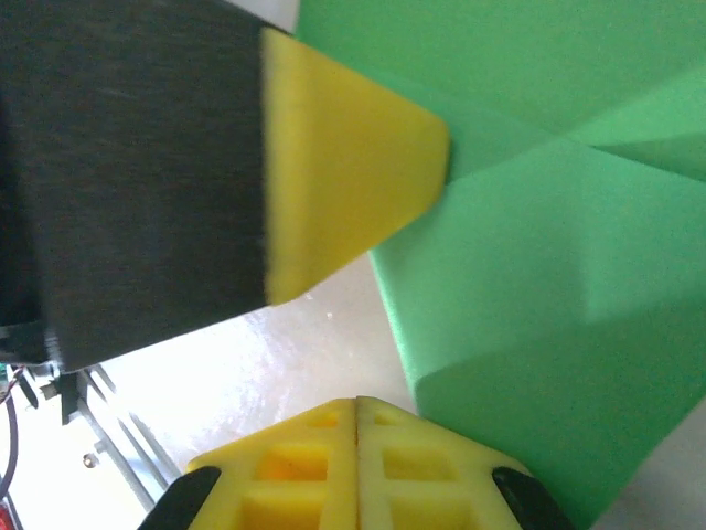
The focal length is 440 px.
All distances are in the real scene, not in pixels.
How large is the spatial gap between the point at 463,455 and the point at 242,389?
0.322 ft

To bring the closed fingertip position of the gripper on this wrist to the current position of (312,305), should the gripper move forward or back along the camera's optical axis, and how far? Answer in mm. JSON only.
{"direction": "forward", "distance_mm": 22}

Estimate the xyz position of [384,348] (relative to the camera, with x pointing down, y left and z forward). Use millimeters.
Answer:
(20, -8, 103)

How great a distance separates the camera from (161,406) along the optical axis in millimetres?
194

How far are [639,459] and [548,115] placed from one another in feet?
0.19

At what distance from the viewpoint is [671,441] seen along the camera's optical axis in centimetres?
7.0

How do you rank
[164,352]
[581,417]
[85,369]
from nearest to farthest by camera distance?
[581,417] → [164,352] → [85,369]

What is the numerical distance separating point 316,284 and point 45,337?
0.04 m

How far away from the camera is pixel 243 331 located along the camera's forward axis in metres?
0.14

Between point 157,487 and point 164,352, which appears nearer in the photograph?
point 164,352

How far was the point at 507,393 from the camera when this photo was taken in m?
0.08

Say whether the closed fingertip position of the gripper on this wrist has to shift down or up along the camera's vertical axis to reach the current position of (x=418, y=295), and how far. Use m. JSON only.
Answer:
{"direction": "up", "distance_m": 0.027}

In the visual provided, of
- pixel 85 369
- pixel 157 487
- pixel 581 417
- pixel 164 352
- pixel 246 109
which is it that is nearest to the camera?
pixel 246 109

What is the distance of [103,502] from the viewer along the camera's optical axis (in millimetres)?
290

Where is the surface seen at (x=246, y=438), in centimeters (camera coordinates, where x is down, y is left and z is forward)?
(2.9, 1.8, 7.3)

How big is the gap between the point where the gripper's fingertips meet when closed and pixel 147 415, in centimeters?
15.7

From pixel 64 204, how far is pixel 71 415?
0.951 ft

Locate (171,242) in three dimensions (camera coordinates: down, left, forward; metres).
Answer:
(-0.003, 0.023, 0.056)

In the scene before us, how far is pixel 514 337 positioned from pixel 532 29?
5.2cm

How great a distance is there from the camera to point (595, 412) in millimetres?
74

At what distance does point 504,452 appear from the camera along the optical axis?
0.09 meters

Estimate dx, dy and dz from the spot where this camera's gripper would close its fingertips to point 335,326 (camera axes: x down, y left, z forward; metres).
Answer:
(-0.018, 0.005, 0.018)

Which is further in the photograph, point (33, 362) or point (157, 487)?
point (157, 487)

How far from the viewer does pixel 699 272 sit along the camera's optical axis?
0.06m

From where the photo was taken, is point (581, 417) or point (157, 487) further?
point (157, 487)

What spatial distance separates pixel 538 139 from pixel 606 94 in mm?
11

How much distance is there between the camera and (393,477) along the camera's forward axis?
72 mm
